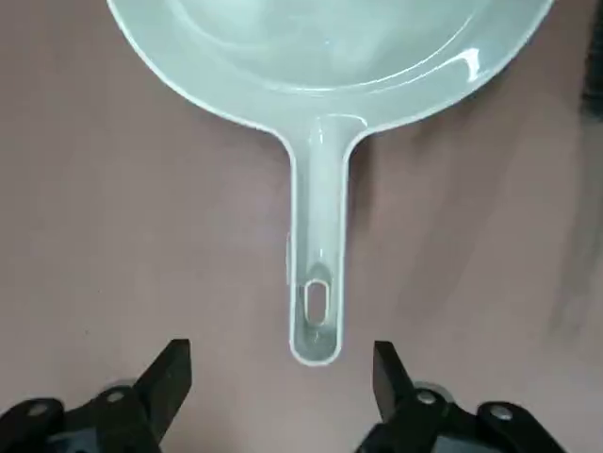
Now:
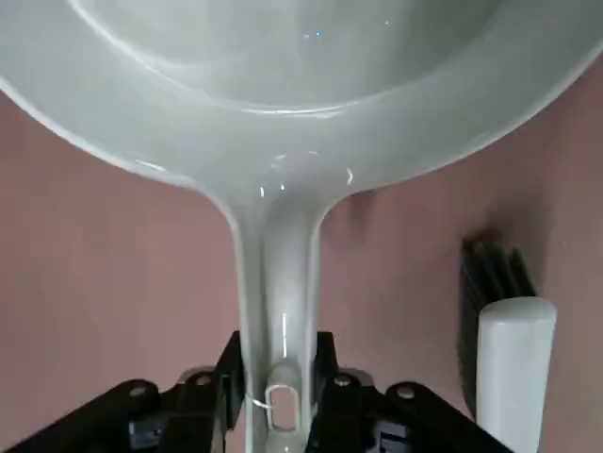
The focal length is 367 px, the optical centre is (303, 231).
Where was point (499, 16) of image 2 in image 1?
out of view
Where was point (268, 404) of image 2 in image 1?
moved
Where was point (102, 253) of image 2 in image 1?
out of view
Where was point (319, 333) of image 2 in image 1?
on the gripper
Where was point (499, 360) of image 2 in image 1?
out of view
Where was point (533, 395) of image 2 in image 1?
out of view
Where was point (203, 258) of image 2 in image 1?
out of view
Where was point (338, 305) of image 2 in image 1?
out of view
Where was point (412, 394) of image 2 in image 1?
on the gripper
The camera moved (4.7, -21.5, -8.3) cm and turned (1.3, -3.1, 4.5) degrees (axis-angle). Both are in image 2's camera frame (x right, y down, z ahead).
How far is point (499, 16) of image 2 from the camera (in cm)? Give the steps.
In image 1: out of view, so can't triangulate
Depth by eye ≈ 13.1 cm
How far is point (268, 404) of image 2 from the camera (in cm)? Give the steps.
In image 1: it moved, so can't triangulate
Depth by eye ≈ 13.7 cm
